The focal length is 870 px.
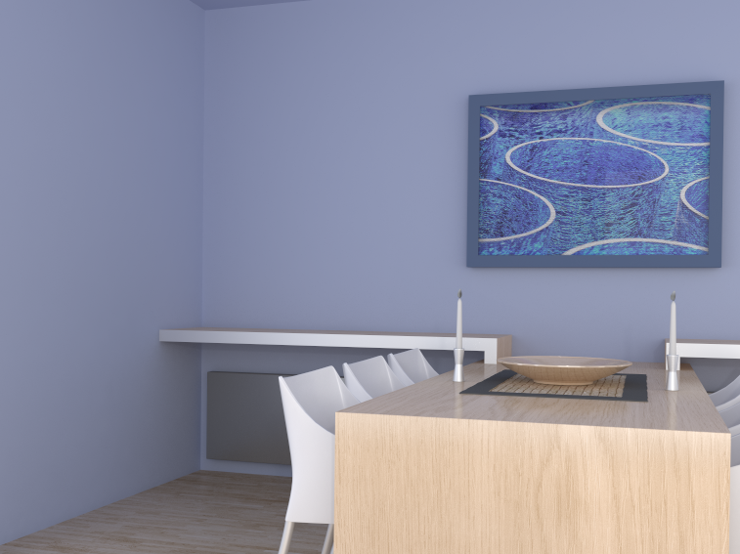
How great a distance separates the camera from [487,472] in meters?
2.21

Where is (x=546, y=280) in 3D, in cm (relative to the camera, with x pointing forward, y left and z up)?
(449, -92, -2)

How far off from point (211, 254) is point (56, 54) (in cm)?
155

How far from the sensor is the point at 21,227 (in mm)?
3663

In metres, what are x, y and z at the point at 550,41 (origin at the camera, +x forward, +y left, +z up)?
(4.52, -0.94, 1.22)

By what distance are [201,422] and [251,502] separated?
0.94 meters

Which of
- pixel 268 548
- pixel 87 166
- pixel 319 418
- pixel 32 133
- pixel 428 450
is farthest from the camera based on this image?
pixel 87 166

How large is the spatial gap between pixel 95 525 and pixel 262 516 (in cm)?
74

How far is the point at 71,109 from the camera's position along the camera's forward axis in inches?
157

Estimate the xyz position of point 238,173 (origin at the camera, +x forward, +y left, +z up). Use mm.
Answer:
(5053, 763, 598)

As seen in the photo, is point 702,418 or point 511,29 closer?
point 702,418

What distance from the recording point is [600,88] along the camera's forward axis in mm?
4360

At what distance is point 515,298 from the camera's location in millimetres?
4537

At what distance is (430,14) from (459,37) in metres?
0.21

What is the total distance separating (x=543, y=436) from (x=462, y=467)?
23 centimetres

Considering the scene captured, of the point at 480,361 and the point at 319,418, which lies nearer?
the point at 319,418

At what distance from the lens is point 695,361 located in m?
4.25

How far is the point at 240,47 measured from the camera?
5066mm

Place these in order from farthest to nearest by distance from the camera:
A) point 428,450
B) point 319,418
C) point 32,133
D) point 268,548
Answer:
point 32,133, point 268,548, point 319,418, point 428,450

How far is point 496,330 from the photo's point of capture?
4.56m

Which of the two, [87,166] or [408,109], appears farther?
[408,109]

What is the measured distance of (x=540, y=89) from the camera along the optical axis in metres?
4.52

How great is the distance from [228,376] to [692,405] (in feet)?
9.81
